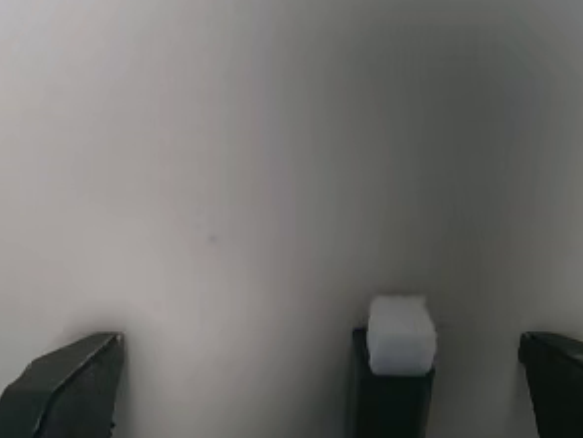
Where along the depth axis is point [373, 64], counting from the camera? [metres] 0.100
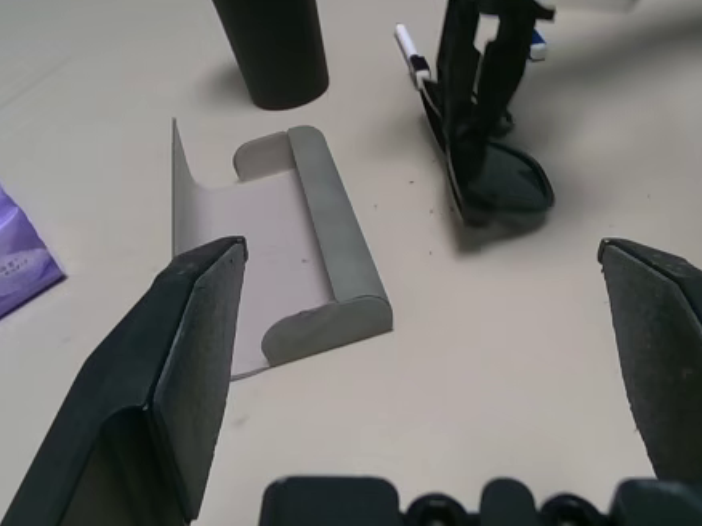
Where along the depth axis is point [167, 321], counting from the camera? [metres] 0.094
